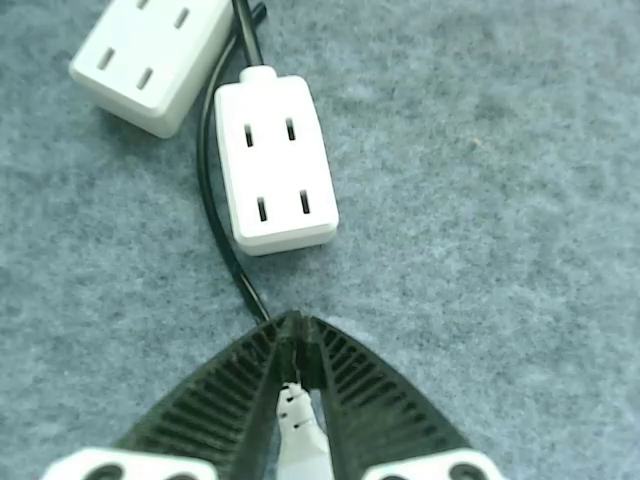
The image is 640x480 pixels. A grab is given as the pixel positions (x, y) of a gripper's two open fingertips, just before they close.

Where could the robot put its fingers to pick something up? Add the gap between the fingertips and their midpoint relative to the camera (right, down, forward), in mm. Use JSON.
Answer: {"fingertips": [[190, 178], [355, 150]], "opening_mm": 52, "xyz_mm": [-18, -24, 142]}

